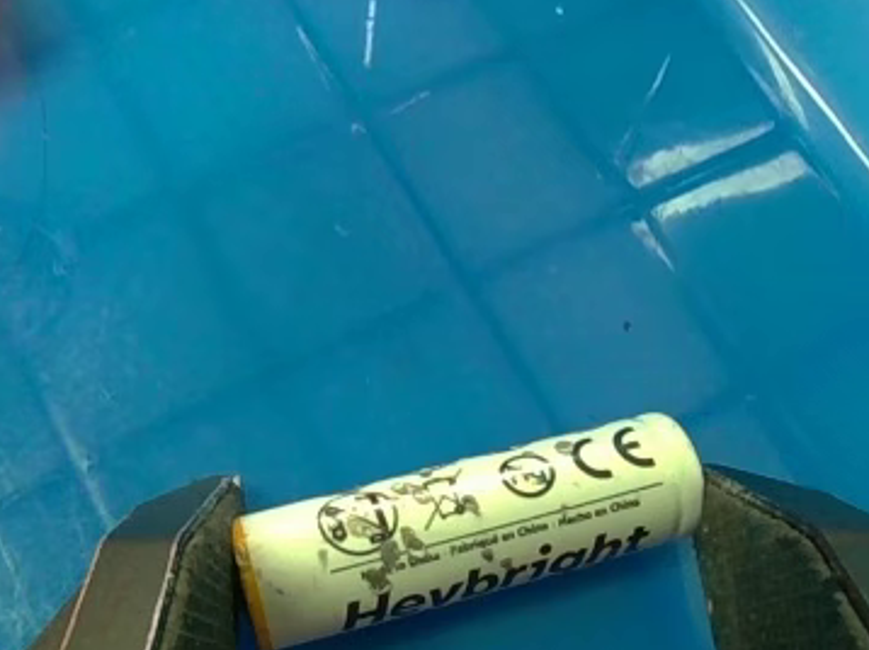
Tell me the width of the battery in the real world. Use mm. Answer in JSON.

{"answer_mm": 14}

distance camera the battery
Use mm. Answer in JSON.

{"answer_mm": 97}

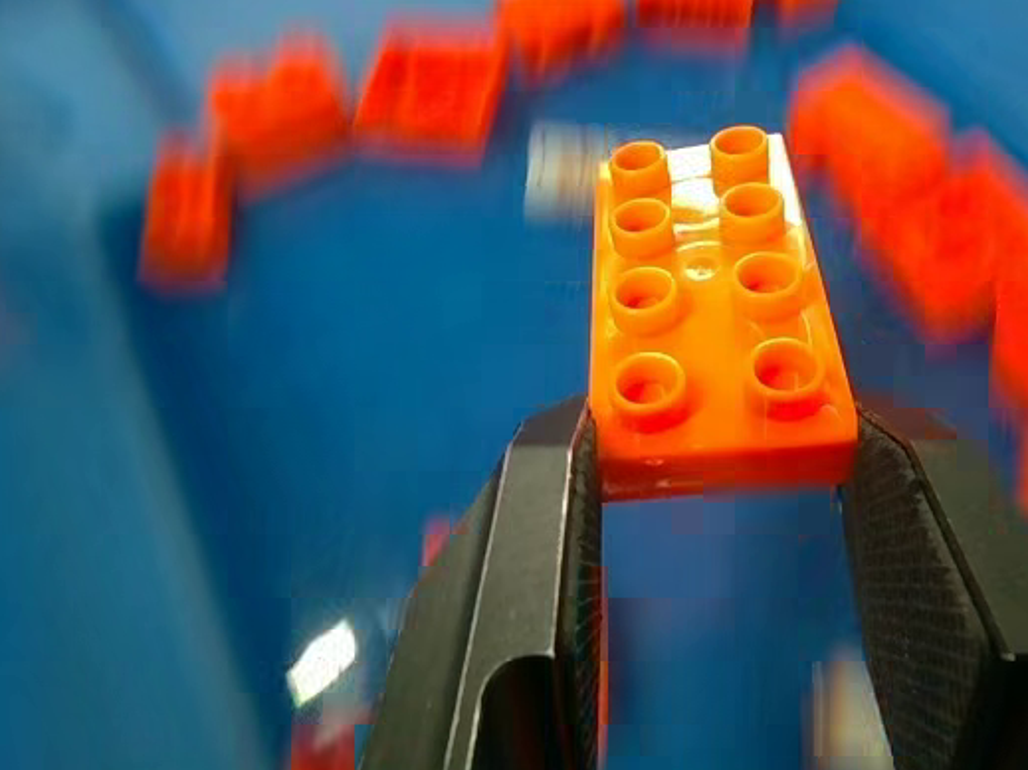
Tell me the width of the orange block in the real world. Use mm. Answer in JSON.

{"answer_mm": 30}

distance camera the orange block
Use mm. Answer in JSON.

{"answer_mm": 100}

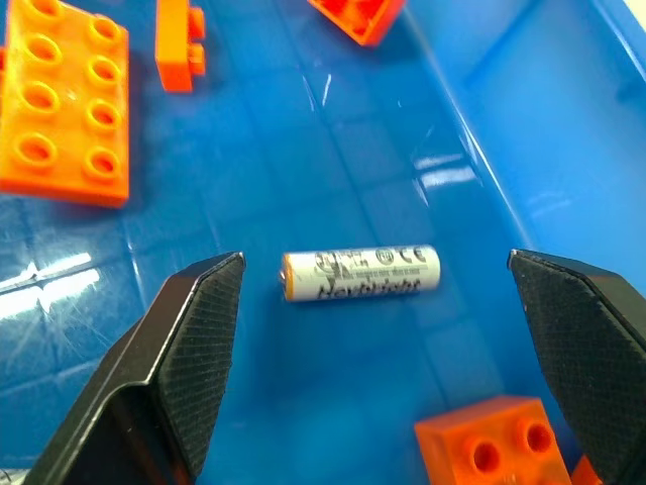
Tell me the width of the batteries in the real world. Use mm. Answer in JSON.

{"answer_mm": 14}

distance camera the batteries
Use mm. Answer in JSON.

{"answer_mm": 114}

